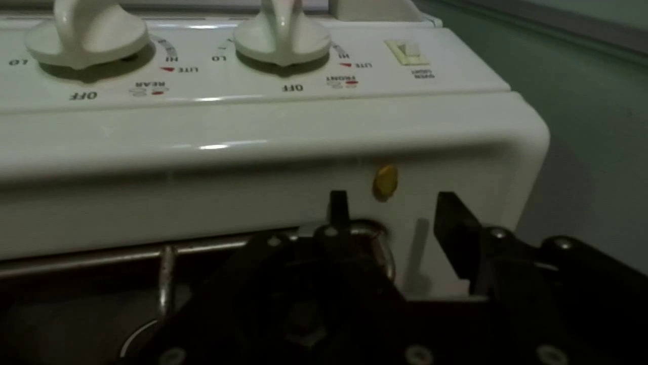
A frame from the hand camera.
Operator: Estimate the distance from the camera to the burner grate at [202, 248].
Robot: about 16.8 centimeters
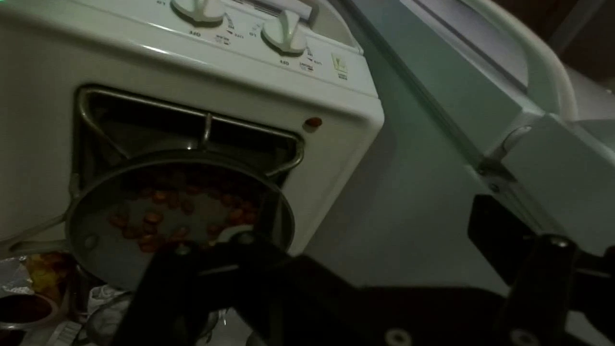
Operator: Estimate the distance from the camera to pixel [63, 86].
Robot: about 29.7 centimeters
